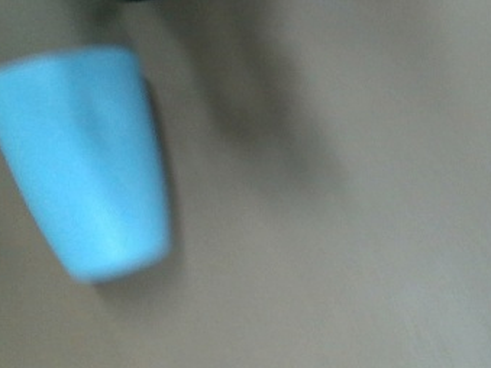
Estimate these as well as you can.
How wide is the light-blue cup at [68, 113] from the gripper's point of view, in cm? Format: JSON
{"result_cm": 6.6}

